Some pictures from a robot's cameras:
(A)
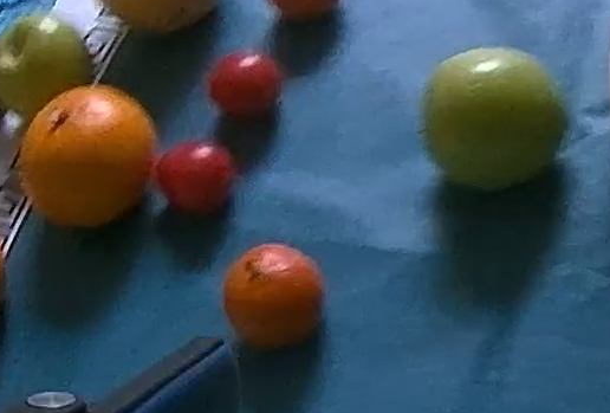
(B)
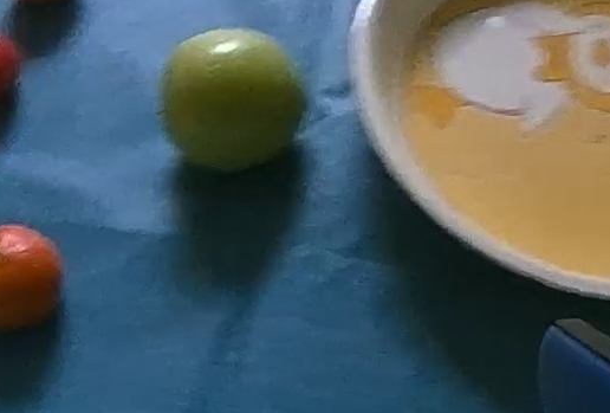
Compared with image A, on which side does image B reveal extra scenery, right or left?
right
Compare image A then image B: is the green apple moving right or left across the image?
left
